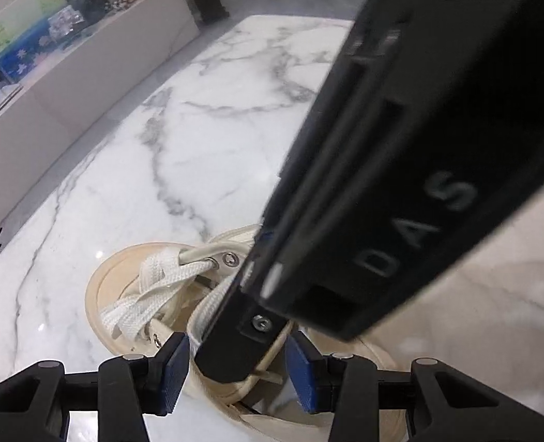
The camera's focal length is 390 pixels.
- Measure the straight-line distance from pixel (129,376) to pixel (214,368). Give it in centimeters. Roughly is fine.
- I'd say 3 centimeters.
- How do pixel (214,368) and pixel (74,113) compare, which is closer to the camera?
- Pixel (214,368) is closest.
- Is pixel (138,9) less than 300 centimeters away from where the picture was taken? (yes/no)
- yes
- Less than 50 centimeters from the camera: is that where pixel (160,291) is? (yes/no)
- yes
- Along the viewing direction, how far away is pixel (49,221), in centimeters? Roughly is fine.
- I'd estimate 43 centimeters.
